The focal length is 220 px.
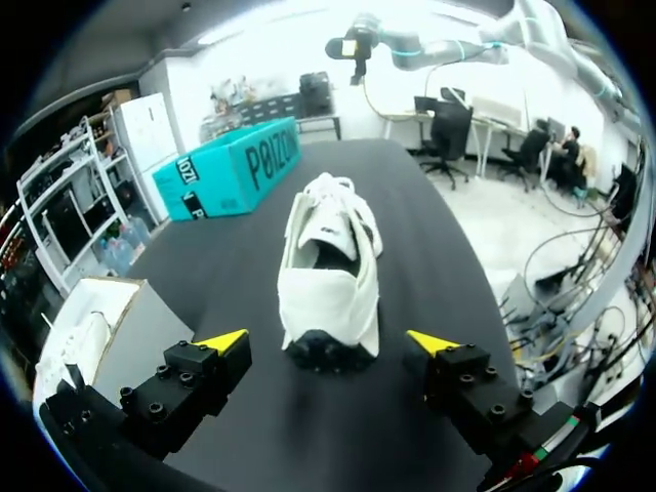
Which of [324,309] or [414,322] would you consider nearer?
[324,309]

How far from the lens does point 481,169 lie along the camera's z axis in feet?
7.534

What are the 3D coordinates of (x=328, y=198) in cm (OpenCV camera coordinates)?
(-0.2, -6.3, 25.0)

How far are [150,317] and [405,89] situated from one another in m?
3.278

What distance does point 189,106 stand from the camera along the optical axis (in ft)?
7.503

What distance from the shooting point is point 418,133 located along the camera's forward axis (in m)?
2.516

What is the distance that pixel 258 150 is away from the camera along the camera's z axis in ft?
1.455

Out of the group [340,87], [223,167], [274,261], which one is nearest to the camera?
[274,261]

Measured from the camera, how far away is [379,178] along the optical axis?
1.646 feet

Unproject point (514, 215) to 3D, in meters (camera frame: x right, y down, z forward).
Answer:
(1.854, -0.368, 1.572)

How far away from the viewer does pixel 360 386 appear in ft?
0.549

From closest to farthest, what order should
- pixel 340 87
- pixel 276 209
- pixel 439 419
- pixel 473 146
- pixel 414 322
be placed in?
pixel 439 419
pixel 414 322
pixel 276 209
pixel 340 87
pixel 473 146

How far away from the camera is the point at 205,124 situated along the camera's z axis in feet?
8.573

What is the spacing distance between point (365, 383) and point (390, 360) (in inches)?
1.31

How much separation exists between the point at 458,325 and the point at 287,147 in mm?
629

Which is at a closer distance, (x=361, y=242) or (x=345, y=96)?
(x=361, y=242)

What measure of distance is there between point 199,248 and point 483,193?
261.0 centimetres

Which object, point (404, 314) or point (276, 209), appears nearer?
point (404, 314)

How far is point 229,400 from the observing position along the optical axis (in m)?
0.160

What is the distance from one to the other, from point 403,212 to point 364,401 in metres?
0.316

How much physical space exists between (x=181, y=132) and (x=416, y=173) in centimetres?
354.3

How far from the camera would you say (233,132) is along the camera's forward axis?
685 millimetres

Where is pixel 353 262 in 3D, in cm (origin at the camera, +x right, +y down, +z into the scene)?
(2.5, 1.1, 23.2)
